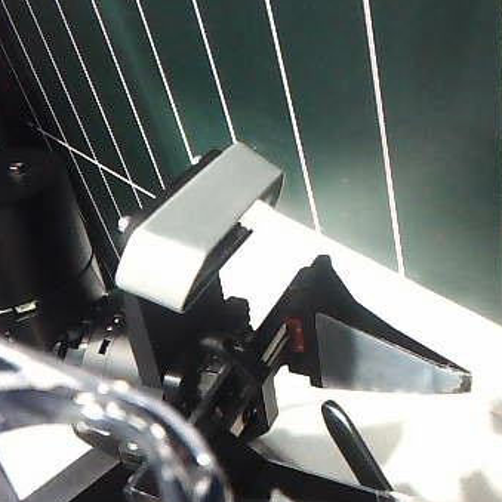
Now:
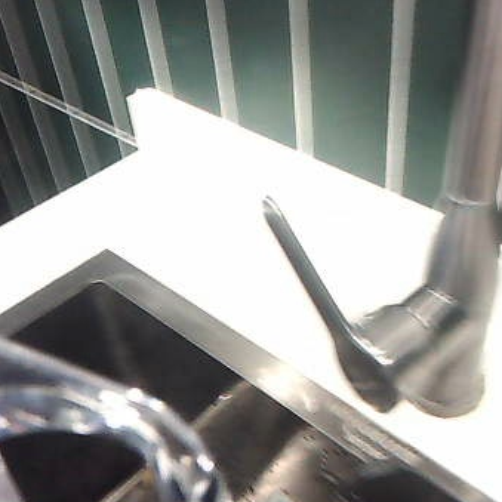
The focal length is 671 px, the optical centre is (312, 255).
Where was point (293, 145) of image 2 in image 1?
[390, 263]
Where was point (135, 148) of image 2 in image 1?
hidden
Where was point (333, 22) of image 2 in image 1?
[427, 139]
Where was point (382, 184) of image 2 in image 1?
[497, 318]
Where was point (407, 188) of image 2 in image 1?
out of view
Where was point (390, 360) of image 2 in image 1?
out of view
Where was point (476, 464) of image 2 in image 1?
out of view
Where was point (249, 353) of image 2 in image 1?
out of view
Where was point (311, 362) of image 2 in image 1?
out of view
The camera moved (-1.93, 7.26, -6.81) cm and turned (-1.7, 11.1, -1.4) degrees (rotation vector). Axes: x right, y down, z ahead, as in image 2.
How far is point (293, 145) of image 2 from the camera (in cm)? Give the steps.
Match in image 1: (390, 263)
Lens distortion: small
Corrected for the turn = (390, 263) rotated by (1.7, -11.1, 1.4) degrees = (260, 243)
Parallax in y = 243 - 145 = 98 px
Pixels from centre = 243 - 255 = -12 px
Depth = (focal length * move down - pixels from centre * move ahead) / parallax = (671 * 7.26 - (-12) * (-6.81)) / 98 = (4871.46 - 81.72) / 98 = 4789.74 / 98 = 48.9 cm
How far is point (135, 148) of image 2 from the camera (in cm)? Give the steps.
Match in image 1: hidden, so can't triangulate
Depth by eye ~ 64.6 cm
